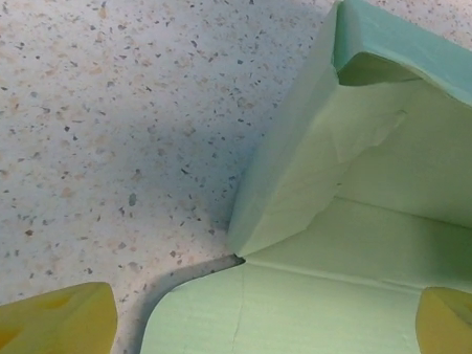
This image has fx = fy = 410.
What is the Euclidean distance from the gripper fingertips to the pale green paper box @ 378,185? About 123 millimeters from the pale green paper box @ 378,185.
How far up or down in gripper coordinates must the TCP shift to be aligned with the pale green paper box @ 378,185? The up/down move of the end effector in its own frame that lines it up with the pale green paper box @ 378,185 is 31 millimeters down.
